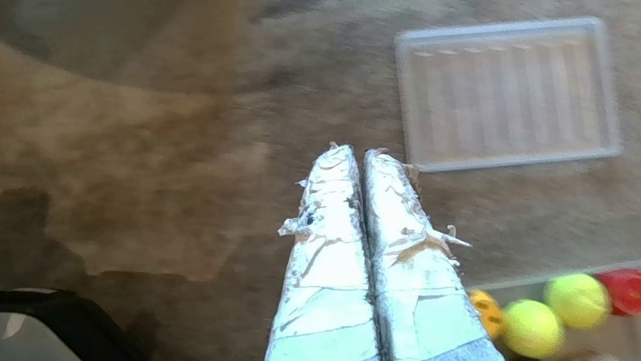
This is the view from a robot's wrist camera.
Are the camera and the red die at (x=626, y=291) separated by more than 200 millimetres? yes
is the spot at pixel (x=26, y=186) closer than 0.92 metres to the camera yes
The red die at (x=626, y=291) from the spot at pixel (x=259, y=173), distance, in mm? 466 millimetres
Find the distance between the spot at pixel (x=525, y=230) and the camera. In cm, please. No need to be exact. 59 centimetres
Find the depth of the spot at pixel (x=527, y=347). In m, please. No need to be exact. 0.53 metres
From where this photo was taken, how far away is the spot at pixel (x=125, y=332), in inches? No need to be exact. 23 inches
